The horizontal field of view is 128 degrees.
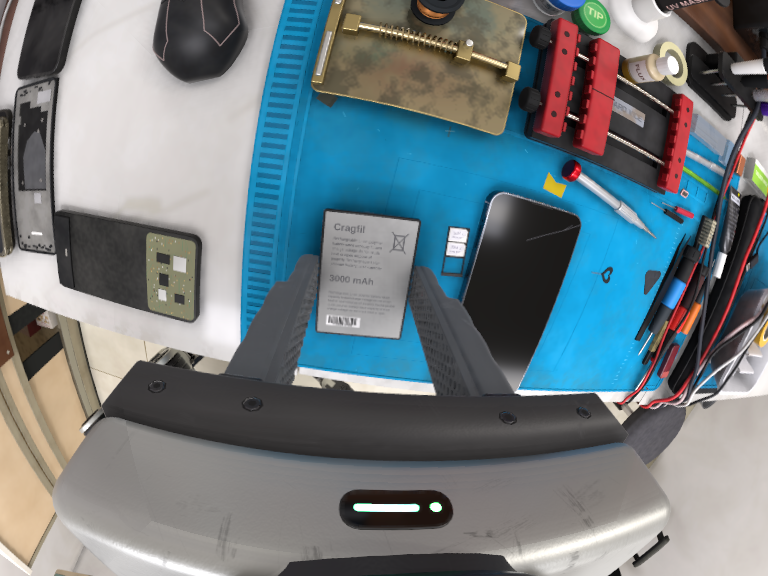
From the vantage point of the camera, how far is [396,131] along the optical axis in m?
0.194

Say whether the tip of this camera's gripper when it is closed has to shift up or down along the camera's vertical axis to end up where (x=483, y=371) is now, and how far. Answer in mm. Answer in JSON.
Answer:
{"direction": "down", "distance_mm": 33}

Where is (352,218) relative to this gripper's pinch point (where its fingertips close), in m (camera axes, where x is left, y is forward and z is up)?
(0.006, -0.017, 0.034)

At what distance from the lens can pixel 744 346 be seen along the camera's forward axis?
224 millimetres

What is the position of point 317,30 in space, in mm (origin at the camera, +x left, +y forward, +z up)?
(40, 165, 156)

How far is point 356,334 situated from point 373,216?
77mm

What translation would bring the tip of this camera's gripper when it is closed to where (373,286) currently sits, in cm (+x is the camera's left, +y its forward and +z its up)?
(-0.5, 0.0, -0.5)

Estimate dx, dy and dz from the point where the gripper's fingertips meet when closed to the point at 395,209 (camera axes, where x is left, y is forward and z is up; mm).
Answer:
(-19, 5, 44)

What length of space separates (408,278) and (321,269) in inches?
2.06

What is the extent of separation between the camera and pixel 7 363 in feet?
2.070

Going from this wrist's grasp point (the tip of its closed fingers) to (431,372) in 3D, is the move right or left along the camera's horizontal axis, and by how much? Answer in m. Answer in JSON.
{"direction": "right", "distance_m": 0.032}

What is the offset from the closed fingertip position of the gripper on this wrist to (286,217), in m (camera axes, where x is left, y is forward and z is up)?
(0.050, 0.002, 0.039)

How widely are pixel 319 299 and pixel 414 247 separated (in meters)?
0.066

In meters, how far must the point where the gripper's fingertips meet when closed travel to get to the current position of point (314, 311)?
0.052

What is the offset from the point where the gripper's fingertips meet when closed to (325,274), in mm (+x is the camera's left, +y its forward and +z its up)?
(23, -5, 3)

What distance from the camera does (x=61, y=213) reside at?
0.185 metres

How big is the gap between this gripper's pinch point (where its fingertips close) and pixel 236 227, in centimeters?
9.3

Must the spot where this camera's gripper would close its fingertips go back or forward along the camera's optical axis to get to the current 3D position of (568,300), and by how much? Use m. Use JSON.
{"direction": "forward", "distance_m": 0.040}

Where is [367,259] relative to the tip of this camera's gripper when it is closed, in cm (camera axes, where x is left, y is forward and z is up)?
(-0.2, -0.7, 1.1)

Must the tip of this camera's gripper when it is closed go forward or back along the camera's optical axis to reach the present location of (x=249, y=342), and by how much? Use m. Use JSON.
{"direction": "back", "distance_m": 0.101}
